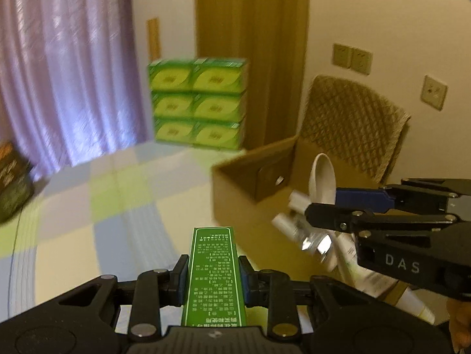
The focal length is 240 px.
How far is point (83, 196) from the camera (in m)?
0.53
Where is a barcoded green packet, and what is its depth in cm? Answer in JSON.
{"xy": [215, 297], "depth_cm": 10.9}
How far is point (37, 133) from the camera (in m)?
1.13
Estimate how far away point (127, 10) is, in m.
0.98
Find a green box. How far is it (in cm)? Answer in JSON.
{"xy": [213, 75], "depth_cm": 54.4}
